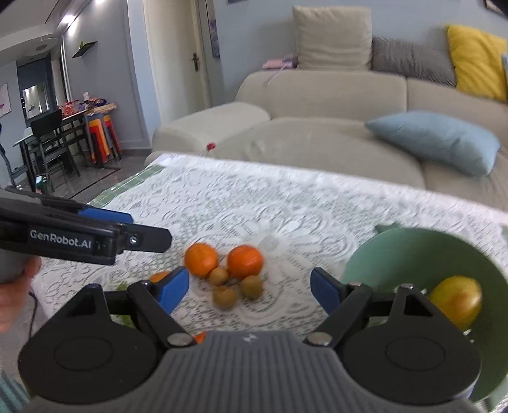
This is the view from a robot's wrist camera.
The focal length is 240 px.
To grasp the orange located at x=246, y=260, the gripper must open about 0.044 meters.
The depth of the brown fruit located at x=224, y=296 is 0.253 meters.
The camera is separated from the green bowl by 0.211 meters.
